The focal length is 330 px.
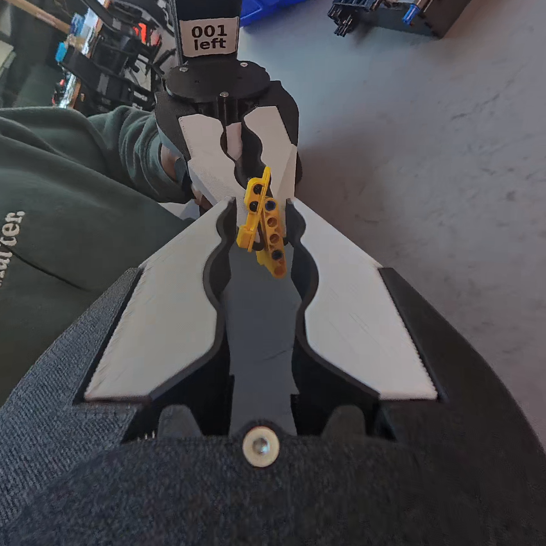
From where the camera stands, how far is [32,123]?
36.4 cm

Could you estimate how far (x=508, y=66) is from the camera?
0.511ft

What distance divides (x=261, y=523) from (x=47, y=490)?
0.033 metres

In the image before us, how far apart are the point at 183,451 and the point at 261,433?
0.013m

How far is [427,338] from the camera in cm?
7.8

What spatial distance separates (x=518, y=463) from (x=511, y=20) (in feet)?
0.677

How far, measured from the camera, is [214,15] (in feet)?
0.626

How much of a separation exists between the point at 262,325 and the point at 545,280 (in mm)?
178

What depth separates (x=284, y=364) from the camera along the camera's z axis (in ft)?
0.779

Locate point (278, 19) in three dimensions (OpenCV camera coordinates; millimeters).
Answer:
(6, -301, 353)

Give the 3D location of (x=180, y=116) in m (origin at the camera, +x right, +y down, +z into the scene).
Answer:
(-0.058, -0.099, 0.193)

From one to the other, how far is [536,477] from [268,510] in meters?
0.043

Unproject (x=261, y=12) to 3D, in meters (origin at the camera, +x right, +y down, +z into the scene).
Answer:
(-0.014, -0.301, 0.343)

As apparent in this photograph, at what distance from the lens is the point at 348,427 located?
0.202 feet

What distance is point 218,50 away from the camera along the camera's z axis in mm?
220

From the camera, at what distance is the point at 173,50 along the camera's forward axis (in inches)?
128.70

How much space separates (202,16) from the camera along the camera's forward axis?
0.190 meters
